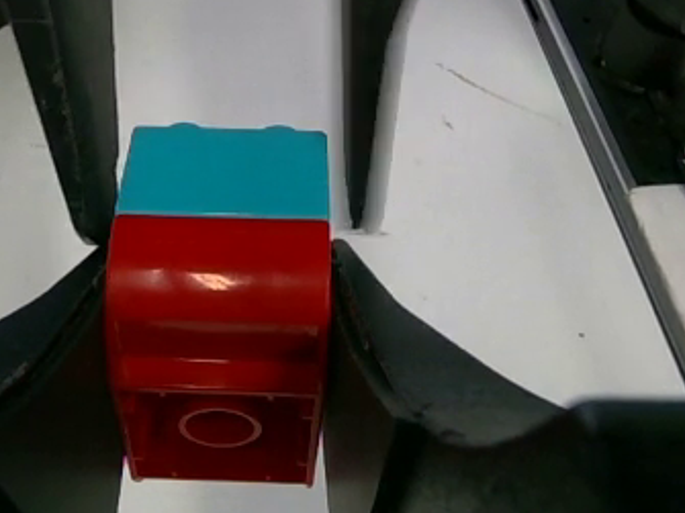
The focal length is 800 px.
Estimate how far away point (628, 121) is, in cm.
55.1
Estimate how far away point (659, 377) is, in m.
0.45
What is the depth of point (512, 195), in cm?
52.4
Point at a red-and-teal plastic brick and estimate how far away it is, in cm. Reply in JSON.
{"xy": [187, 172], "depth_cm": 12.5}
